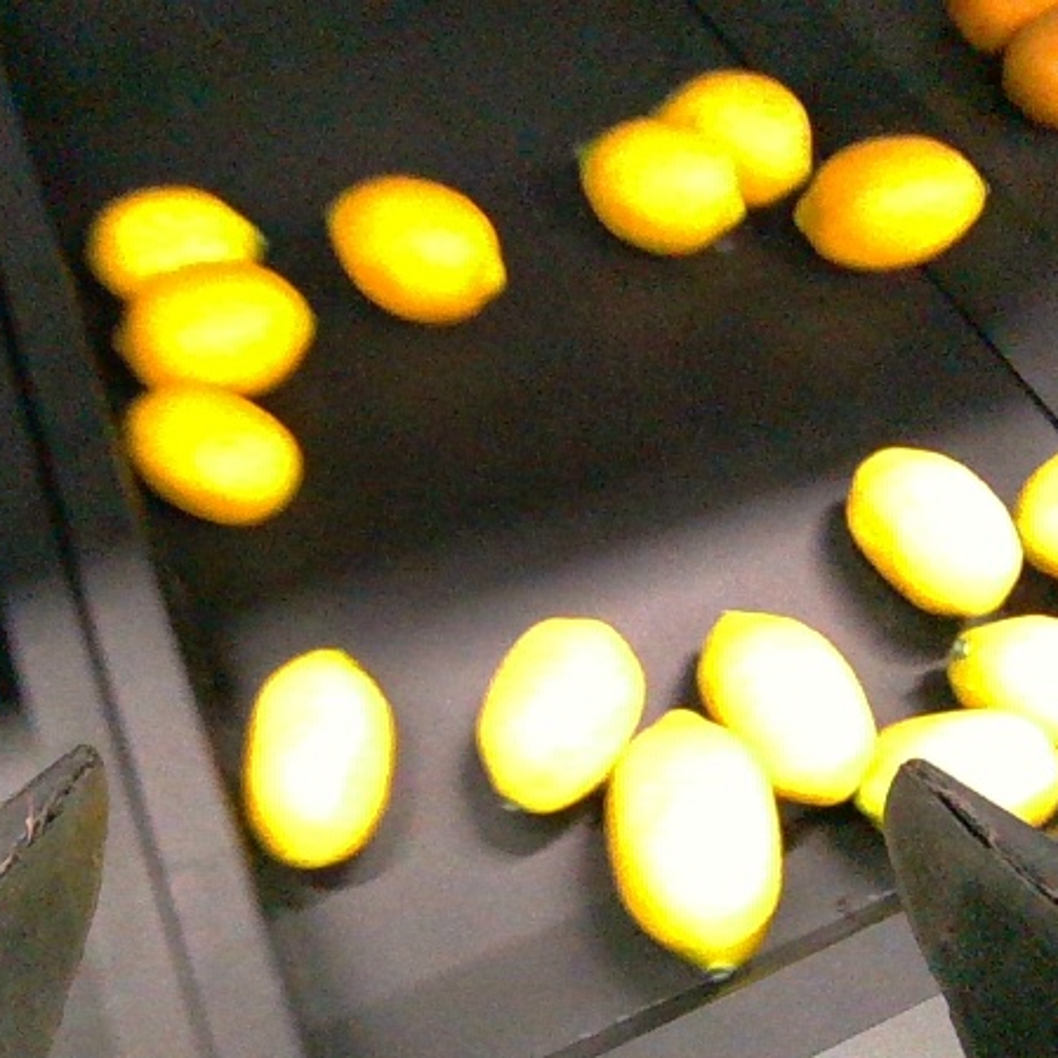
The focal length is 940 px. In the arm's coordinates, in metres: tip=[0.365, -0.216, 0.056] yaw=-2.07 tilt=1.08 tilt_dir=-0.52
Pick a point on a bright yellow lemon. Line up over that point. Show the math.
Bright yellow lemon: pixel (693, 837)
Where the gripper would land: (408, 1043)
Offset right in the image: about 0.090 m
Offset up in the image: about 0.057 m
Image right, in the arm's axes = (cos(yaw), sin(yaw)) = (cos(-2.07), sin(-2.07)) = (-0.479, -0.878)
Image up, in the arm's axes = (-sin(yaw), cos(yaw)) = (0.878, -0.479)
Move = offset right * image right + offset up * image up = 0.090 * (-0.479, -0.878) + 0.057 * (0.878, -0.479) = (0.007, -0.106) m
Target = tip + move = (0.365, -0.216) + (0.007, -0.106) = (0.372, -0.322) m
Distance to move = sqrt(0.007^2 + (-0.106)^2) = 0.106 m
Already lined up (within 0.02 m)? 0.106 >= 0.02, so no
